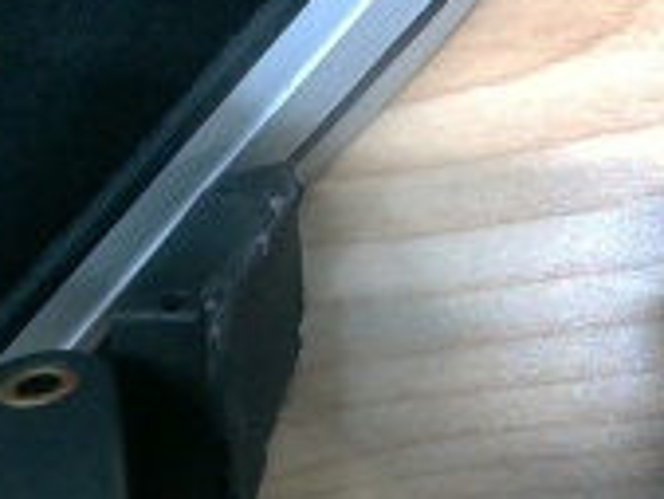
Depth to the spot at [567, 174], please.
11.7 centimeters
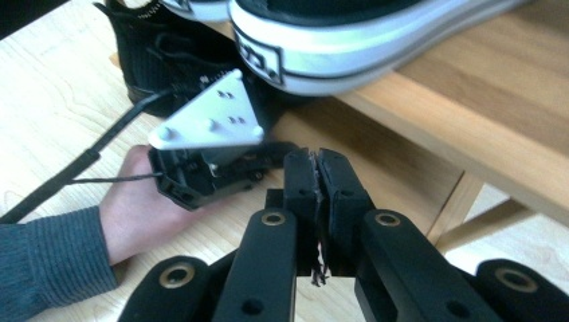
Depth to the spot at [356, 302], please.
25.4 centimeters
